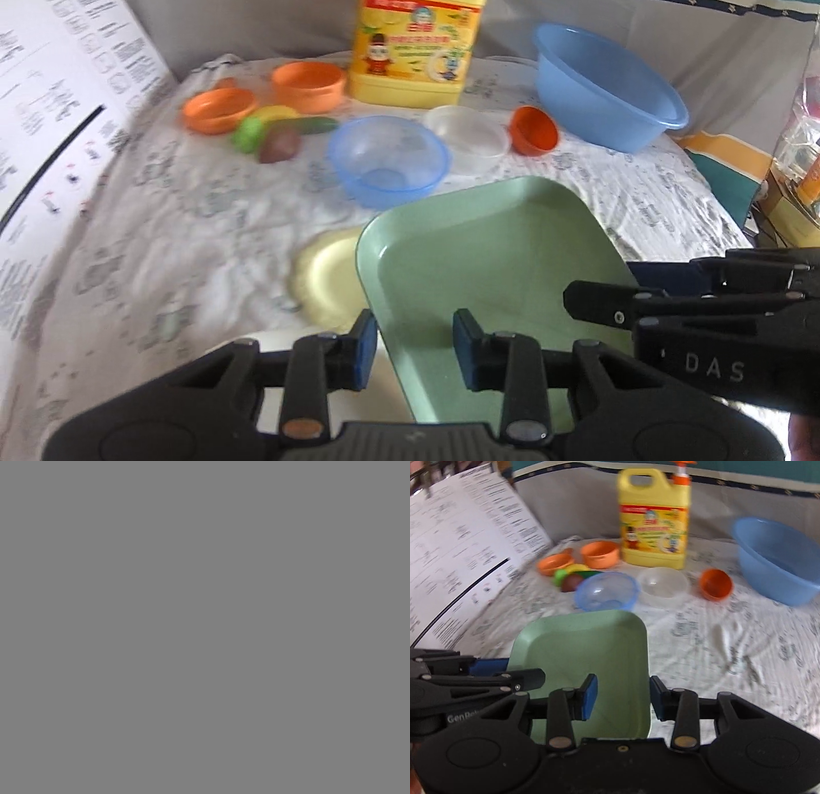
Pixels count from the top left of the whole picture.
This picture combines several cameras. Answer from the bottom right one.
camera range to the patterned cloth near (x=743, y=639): 0.298 m
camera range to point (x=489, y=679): 0.129 m
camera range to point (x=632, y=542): 0.447 m
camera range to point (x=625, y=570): 0.470 m
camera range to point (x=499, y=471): 0.581 m
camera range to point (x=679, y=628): 0.334 m
